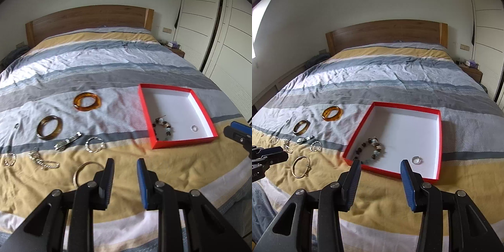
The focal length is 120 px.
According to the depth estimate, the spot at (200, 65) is 1.236m from the camera.
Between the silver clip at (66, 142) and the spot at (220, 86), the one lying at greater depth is the spot at (220, 86).
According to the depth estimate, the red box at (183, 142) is 0.250m from the camera.
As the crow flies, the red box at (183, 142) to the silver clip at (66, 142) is 0.271m.
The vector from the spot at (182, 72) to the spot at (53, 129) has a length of 0.674m.
